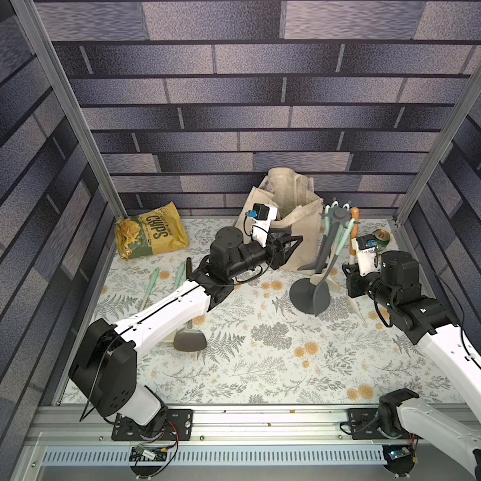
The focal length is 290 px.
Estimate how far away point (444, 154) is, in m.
0.999
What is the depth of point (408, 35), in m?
0.773
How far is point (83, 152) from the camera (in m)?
0.991
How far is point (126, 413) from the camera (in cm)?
55.0
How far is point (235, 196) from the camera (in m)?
1.192
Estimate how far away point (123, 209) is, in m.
1.238
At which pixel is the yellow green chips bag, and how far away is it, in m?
(162, 229), 1.097 m
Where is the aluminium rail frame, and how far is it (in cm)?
(291, 445), 75.3 cm
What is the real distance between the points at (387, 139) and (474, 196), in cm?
32.3
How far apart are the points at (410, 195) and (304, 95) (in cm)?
59.2
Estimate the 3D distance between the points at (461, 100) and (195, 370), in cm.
113.1
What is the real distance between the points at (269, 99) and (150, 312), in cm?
73.4
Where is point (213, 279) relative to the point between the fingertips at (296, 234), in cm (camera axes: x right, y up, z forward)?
-19.2, -9.8, -10.9
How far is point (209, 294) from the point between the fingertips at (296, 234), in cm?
27.1
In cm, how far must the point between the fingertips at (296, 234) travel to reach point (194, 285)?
28.5
